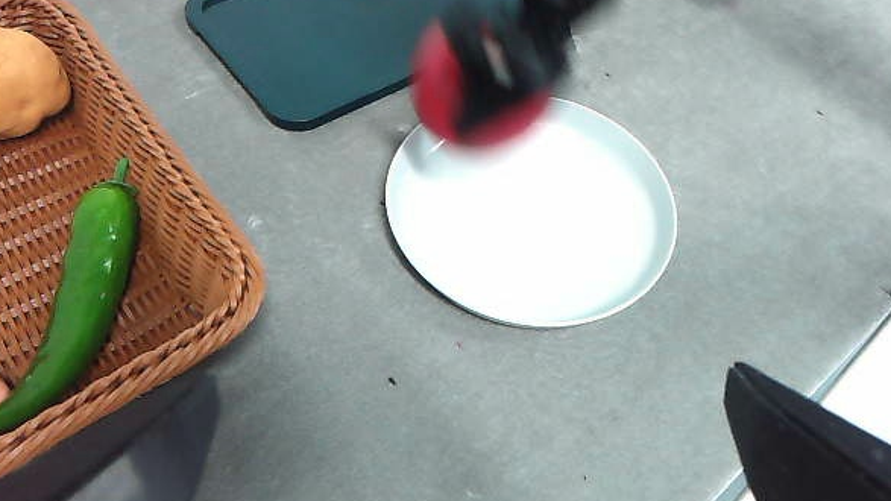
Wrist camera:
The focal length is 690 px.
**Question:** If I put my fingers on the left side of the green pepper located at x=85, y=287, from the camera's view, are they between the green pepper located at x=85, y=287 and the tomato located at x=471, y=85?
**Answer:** no

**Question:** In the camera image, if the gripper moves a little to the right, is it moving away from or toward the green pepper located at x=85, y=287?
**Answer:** away from

